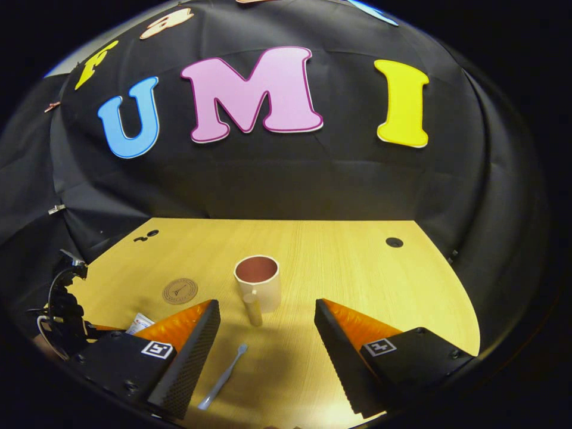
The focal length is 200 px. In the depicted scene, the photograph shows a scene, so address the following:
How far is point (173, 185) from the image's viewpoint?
1.851 feet

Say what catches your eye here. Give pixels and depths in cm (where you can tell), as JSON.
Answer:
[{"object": "toothbrush", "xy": [223, 377]}, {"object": "cup", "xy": [257, 286], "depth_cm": 25.9}]

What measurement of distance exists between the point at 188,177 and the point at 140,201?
31.2 centimetres

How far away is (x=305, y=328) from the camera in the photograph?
267mm

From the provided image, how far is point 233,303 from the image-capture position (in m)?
0.32

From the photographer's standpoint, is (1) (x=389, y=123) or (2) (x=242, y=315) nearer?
(2) (x=242, y=315)

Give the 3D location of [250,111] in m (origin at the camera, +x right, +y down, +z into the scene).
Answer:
(-0.081, -0.297, 0.412)

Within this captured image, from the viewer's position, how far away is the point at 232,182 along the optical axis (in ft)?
1.80

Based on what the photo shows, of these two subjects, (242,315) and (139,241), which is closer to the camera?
(242,315)

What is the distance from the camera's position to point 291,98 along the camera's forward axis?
0.39 meters

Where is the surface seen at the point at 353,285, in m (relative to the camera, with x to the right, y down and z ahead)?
(0.142, 0.161, 0.351)

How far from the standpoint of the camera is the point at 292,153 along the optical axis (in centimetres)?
48.1

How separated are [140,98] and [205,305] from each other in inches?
26.21

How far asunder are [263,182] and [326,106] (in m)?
0.30

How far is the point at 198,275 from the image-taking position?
1.313 feet

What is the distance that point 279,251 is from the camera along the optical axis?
1.586 ft

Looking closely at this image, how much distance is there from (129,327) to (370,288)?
1.651ft

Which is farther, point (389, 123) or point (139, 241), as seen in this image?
point (139, 241)
